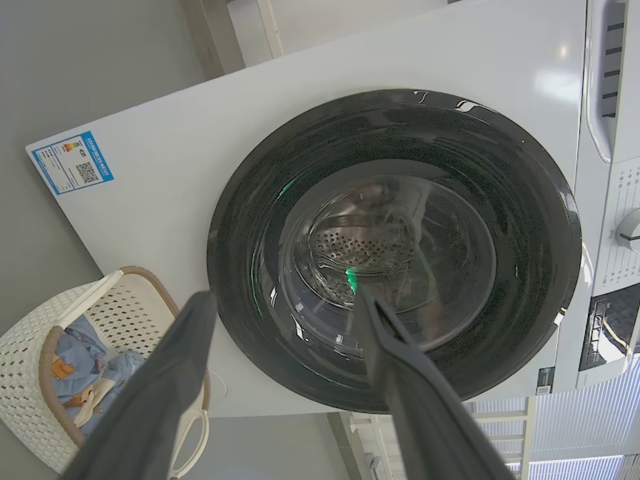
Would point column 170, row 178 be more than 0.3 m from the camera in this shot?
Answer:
yes
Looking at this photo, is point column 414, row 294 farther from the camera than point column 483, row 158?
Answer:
yes
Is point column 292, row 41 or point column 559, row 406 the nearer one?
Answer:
It looks like point column 292, row 41 is nearer.
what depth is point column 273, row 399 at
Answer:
Point column 273, row 399 sits about 0.641 m away.
